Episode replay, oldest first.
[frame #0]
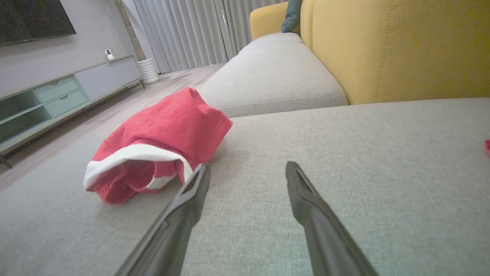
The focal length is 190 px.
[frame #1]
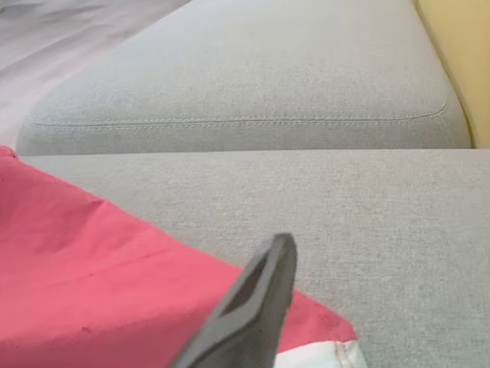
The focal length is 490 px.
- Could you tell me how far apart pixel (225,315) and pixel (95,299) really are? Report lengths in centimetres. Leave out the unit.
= 13.5
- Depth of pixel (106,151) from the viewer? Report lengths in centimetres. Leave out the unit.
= 62.9
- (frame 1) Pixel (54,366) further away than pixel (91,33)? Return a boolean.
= False
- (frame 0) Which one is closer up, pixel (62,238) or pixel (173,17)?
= pixel (62,238)
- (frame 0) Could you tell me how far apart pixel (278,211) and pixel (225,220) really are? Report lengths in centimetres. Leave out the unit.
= 5.2
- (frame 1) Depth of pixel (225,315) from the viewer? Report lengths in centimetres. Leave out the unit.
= 8.9
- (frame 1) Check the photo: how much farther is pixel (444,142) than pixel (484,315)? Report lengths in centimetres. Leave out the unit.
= 35.3
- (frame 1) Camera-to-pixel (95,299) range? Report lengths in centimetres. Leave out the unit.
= 21.1
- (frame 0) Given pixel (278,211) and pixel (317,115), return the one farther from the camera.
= pixel (317,115)
